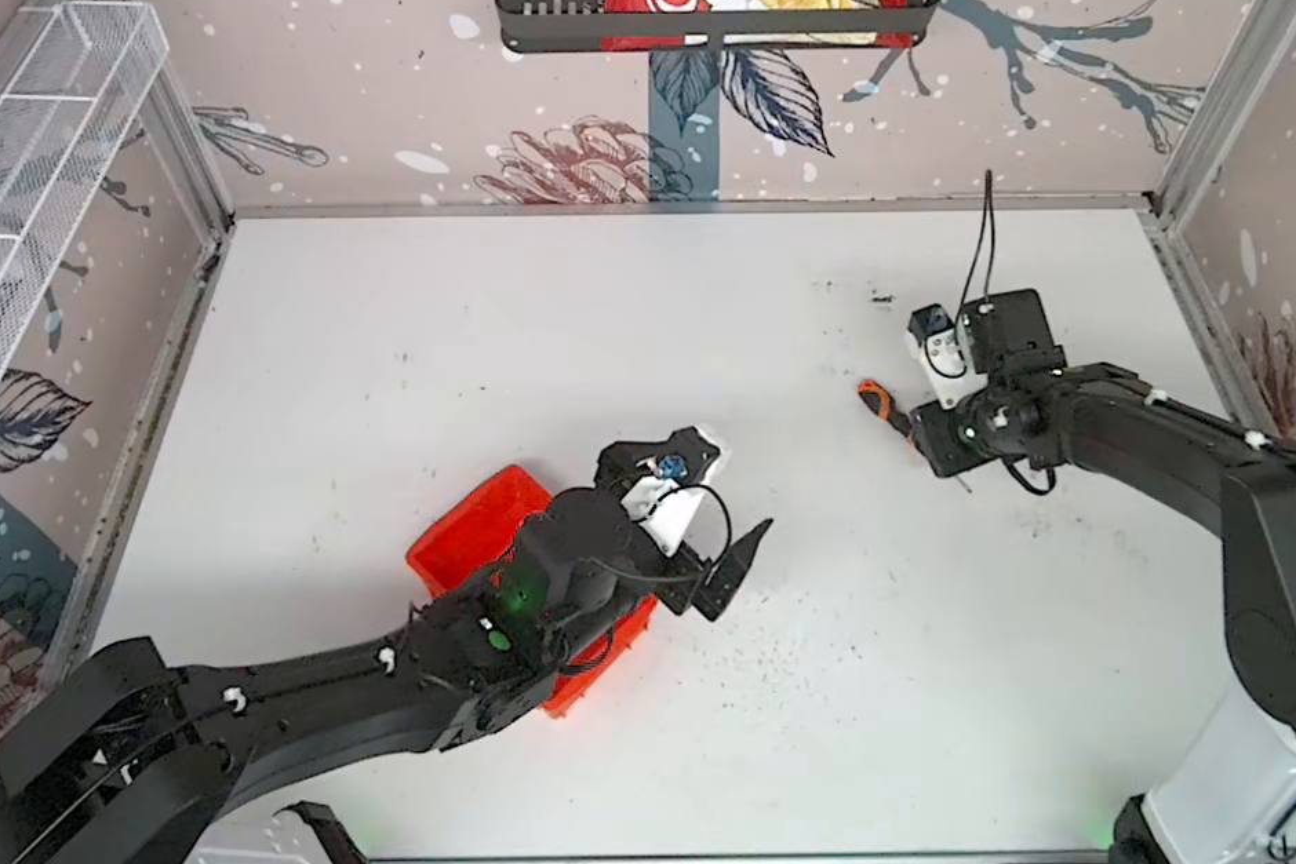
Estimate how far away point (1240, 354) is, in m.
1.143
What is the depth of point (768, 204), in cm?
126.9
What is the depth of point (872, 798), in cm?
81.2
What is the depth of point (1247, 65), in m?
1.091
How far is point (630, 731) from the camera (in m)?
0.851
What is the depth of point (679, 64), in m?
1.137
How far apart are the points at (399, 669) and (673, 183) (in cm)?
79.6
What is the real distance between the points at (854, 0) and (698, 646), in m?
0.592
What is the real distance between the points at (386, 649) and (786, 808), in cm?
41.8
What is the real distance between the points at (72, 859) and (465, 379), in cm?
67.2
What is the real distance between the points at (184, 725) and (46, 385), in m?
0.611
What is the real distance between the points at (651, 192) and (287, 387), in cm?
49.4
